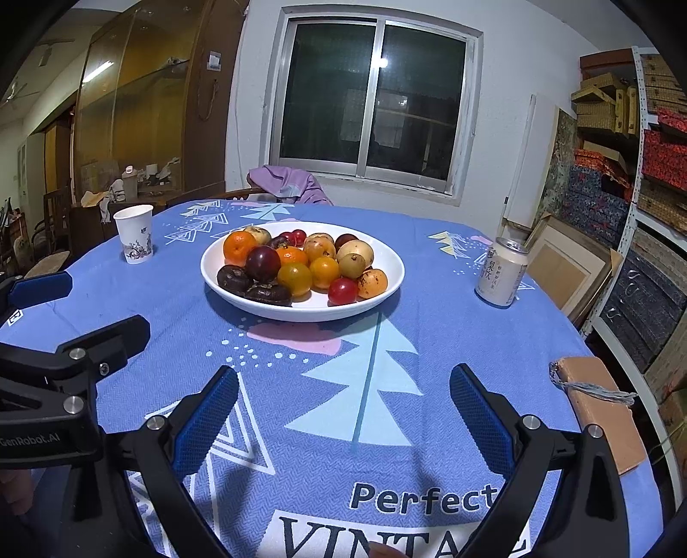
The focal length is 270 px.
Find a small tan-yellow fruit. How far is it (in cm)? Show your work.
Location: (373, 281)
Opposite edges: (357, 285), (387, 282)
Size in pixels = √((387 - 357)² + (285 - 282)²) = 30 px
Physical size ≈ 3.3 cm
Distance from the camera = focal length · physical size / size in pixels = 270 · 3.3 / 30 = 29.7 cm
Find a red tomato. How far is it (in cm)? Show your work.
Location: (342, 291)
Opposite edges: (328, 291), (357, 291)
Size in pixels = 357 - 328 = 29 px
Physical size ≈ 3.0 cm
Distance from the camera = focal length · physical size / size in pixels = 270 · 3.0 / 29 = 27.9 cm
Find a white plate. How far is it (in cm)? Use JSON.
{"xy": [316, 308], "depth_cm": 22.7}
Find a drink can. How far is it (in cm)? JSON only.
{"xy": [506, 258], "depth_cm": 30.9}
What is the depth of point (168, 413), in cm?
15.2
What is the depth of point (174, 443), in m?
0.057
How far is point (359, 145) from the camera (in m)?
1.373
